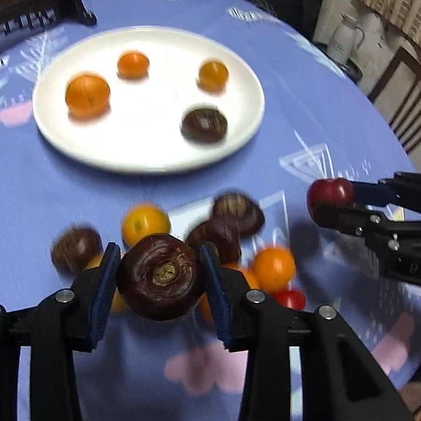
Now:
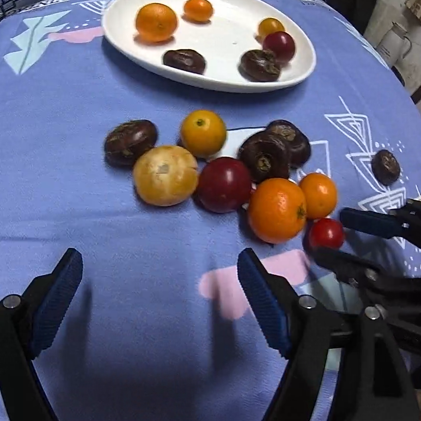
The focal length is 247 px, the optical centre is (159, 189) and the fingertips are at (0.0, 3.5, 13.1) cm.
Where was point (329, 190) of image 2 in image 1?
[284, 264]
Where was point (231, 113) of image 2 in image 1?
[175, 190]
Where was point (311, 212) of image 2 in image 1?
[267, 287]
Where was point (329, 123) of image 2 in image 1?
[285, 169]
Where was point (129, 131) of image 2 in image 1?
[70, 244]
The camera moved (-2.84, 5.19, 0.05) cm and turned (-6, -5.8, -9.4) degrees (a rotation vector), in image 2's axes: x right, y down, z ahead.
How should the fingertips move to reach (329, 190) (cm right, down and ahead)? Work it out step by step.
Same point in image 1: (284, 264)
Lens distortion: too large to triangulate
Estimated depth ≈ 15.0 cm
Right of the camera ≈ 12.5 cm
Down from the camera ≈ 0.1 cm
From the fingertips = (right, down, depth) − fingertips = (12.5, 0.1, 15.0) − (0.0, 3.5, 13.1) = (12.5, -3.4, 1.9) cm
Is that point where the fingertips would close? no
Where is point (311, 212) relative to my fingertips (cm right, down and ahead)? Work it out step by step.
Same point in image 1: (267, 287)
Lens distortion: too large to triangulate
Estimated depth ≈ 15.4 cm
Right of the camera ≈ 11.0 cm
Down from the camera ≈ 1.7 cm
From the fingertips = (right, down, depth) − fingertips = (11.0, 1.7, 15.4) − (0.0, 3.5, 13.1) = (11.0, -1.8, 2.3) cm
Is that point where the fingertips would close? no
